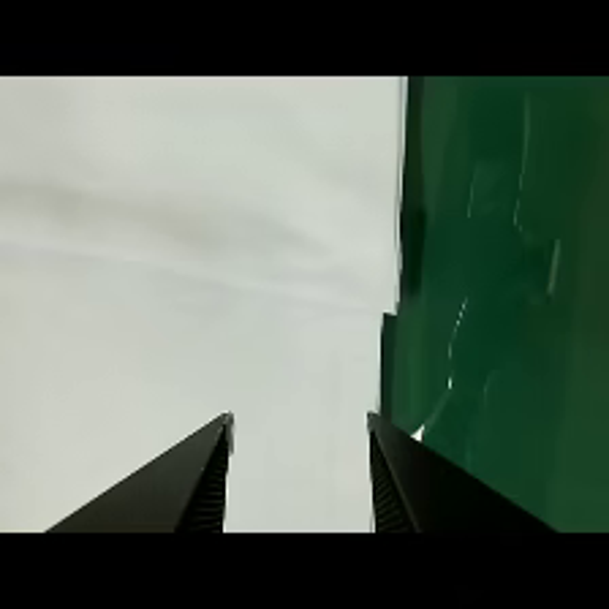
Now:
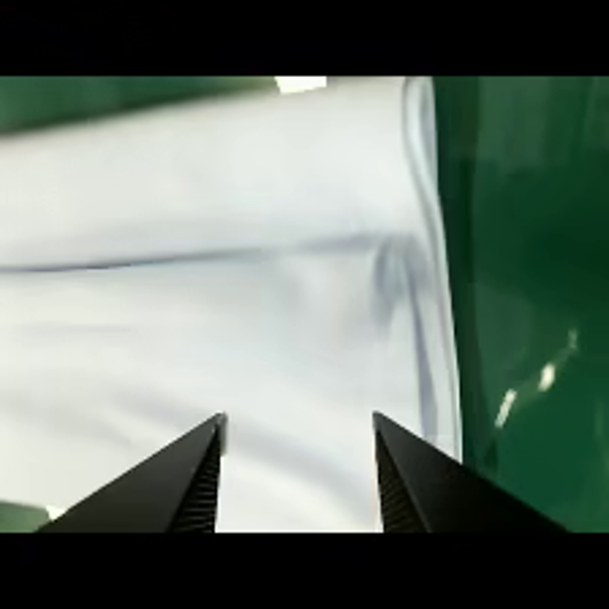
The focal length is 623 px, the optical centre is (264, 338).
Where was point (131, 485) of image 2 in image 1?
on the gripper
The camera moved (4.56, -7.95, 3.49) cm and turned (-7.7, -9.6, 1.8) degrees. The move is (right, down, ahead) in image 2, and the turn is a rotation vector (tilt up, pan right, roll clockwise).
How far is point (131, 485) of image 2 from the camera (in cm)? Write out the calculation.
Match in image 1: it moves with the camera, so can't triangulate
Depth ~ 12.0 cm
